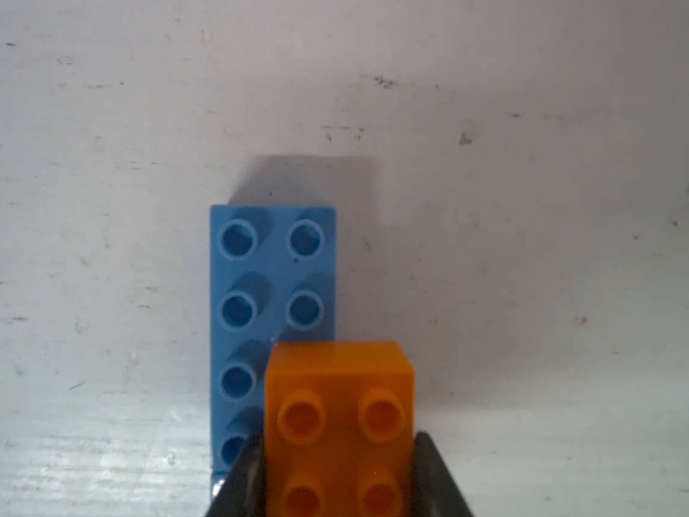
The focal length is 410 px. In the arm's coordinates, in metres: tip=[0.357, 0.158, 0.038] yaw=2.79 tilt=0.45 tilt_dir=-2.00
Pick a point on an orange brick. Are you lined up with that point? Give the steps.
Orange brick: at (340, 462)
Where the gripper would land: (340, 455)
Gap right in the image ≈ -0.001 m
Gap up in the image ≈ 0.005 m
Image right, in the arm's axes = (cos(yaw), sin(yaw)) = (cos(2.79), sin(2.79)) = (-0.939, 0.344)
Image up, in the arm's axes = (-sin(yaw), cos(yaw)) = (-0.344, -0.939)
Move = gap right × image right + gap up × image up = -0.001 × (-0.939, 0.344) + 0.005 × (-0.344, -0.939) = (-0.001, -0.005) m
Target = tip + move = (0.357, 0.158) + (-0.001, -0.005) = (0.356, 0.153) m
Length of the move = √((-0.001)² + (-0.005)²) = 0.005 m
Lined up (within 0.02 m)? 0.005 < 0.02, so yes
